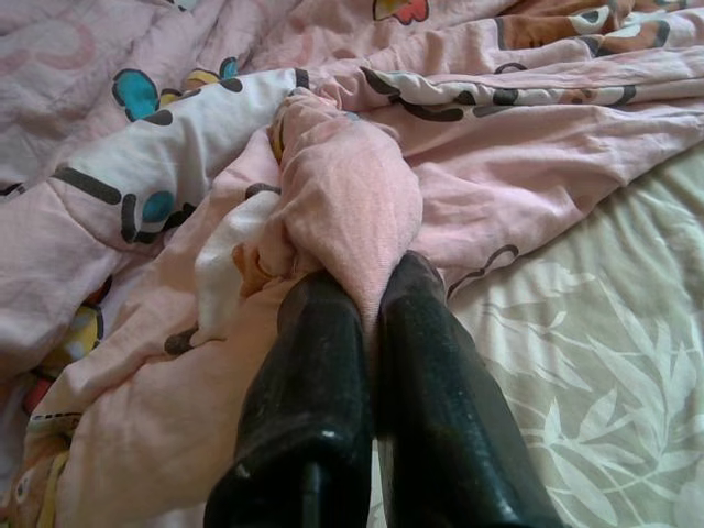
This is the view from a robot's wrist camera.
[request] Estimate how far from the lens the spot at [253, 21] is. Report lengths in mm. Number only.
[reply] 443
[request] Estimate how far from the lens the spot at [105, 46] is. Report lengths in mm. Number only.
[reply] 357
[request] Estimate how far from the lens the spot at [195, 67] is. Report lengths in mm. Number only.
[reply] 376
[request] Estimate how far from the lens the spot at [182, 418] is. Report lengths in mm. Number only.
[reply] 108
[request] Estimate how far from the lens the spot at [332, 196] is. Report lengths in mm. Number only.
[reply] 88
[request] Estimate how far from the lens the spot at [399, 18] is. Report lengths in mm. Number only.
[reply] 444
